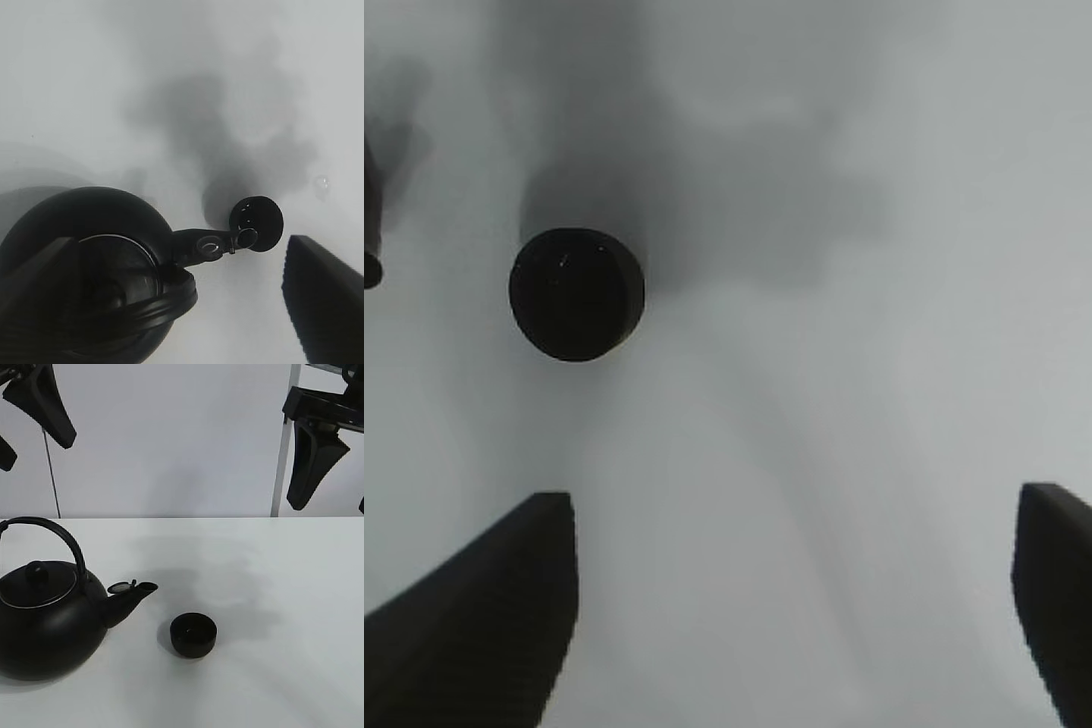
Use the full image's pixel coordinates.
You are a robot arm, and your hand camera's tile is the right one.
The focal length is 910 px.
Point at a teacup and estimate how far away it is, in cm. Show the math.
Pixel: (575, 294)
Edges: (508, 294), (645, 294)
Size in pixels = 645 − 508 = 137 px
Actual size ≈ 4.5 cm
Depth = focal length × actual size / size in pixels = 910 × 4.5 / 137 = 29.9 cm
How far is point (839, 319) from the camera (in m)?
0.306
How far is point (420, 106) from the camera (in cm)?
31.4
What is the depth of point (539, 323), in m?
0.296
